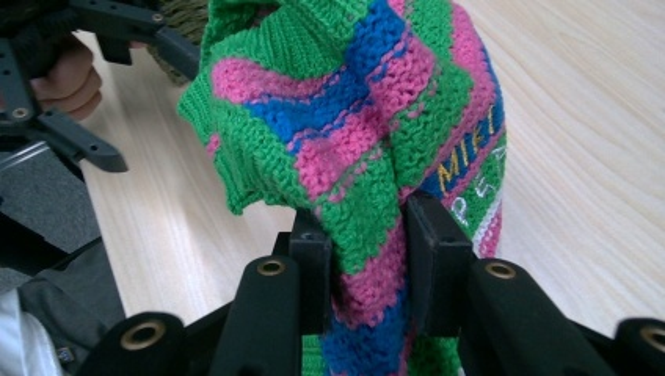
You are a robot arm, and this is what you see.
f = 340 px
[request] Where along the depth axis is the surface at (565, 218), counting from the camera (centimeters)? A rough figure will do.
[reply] 24
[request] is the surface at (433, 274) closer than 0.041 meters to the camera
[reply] no
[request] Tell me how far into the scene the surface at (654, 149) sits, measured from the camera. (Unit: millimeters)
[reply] 246
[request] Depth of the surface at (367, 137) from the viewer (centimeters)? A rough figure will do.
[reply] 9
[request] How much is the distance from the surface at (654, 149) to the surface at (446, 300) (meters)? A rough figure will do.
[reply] 0.28
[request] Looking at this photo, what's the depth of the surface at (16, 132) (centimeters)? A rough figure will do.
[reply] 17
